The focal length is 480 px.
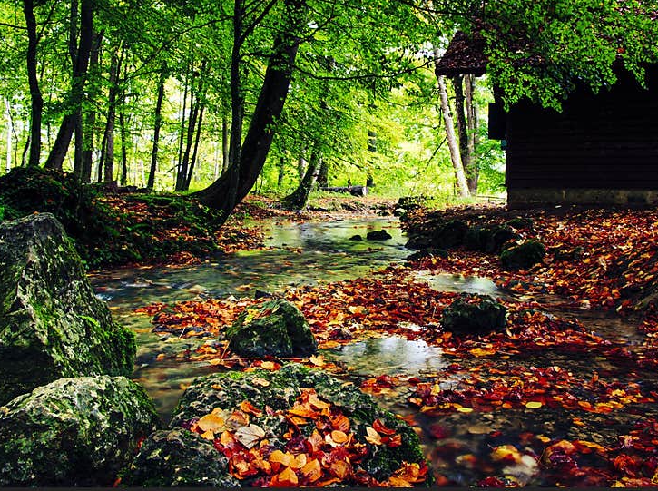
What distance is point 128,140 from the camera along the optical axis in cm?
2245

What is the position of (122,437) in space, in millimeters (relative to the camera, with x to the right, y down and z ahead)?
(-995, 932, 2345)

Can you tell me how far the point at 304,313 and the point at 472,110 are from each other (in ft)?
72.5

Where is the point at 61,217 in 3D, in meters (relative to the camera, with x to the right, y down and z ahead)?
(-4.33, -0.45, 7.94)

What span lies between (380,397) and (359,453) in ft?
3.69

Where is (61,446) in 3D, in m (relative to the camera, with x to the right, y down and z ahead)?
(-1.16, 0.87, 2.11)

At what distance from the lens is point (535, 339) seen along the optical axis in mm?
4689

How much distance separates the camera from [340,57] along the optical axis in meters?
12.6

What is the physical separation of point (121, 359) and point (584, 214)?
11.1m

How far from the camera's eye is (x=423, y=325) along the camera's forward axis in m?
5.27

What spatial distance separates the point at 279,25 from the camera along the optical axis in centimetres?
982

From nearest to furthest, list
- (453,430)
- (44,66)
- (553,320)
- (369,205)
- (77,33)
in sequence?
(453,430) → (553,320) → (77,33) → (44,66) → (369,205)

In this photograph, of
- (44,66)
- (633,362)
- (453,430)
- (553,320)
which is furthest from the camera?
(44,66)

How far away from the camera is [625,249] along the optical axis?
693cm

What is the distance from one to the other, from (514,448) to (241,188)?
10.4m

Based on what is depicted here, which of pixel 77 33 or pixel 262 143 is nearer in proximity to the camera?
pixel 262 143

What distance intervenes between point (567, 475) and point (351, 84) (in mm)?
9755

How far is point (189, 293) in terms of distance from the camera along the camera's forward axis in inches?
269

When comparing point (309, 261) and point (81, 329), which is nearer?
point (81, 329)

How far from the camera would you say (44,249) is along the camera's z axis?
345 centimetres

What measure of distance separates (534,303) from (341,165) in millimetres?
11056

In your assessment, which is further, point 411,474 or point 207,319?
point 207,319

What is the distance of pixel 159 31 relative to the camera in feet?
33.9
